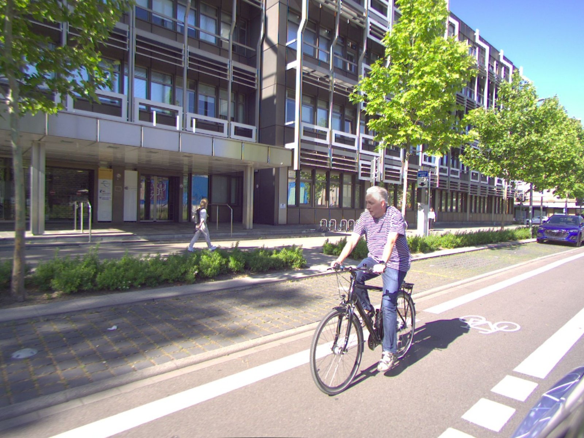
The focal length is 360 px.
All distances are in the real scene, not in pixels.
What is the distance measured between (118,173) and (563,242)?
24101 mm

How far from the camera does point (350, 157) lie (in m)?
21.5

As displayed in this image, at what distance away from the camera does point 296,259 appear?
8.94 metres

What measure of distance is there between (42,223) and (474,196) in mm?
41875

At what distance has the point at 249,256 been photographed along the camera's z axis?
867 centimetres

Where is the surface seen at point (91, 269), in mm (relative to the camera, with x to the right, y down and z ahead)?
(-3310, 801, 5723)

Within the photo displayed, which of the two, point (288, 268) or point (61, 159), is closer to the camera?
point (288, 268)

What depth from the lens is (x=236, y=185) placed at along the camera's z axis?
2093cm

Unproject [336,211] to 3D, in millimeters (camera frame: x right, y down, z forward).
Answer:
(2577, -407, 21902)

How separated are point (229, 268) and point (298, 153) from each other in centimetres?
1096

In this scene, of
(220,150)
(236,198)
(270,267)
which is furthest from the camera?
(236,198)

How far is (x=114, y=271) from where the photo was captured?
19.4ft

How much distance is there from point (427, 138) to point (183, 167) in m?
10.5

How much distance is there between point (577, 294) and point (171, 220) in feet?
52.0

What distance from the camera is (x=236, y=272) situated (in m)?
7.86

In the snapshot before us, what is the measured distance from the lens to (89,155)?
12.9 m

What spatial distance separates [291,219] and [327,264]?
10021mm

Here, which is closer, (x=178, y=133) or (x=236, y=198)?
(x=178, y=133)

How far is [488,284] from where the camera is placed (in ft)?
28.0

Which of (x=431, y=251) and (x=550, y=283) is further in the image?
(x=431, y=251)

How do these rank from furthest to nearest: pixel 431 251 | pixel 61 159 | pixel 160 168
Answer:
pixel 160 168 > pixel 61 159 > pixel 431 251

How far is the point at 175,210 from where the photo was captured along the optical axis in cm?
1824

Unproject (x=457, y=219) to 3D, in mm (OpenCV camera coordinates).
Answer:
(17238, 31, 39497)
